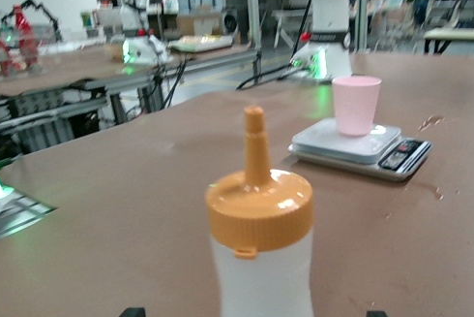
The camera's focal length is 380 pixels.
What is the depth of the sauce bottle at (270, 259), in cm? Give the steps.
Real size ~ 4.9 cm
Opposite edges: (215, 263), (310, 257)
Size in the image = sqrt((310 - 215)**2 + (263 - 257)**2) = 95 px
Depth = focal length * real size / size in the image = 380 * 4.9 / 95 = 19.6 cm
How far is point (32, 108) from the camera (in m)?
1.289
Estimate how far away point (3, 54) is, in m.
1.424
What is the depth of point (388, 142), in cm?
58.1
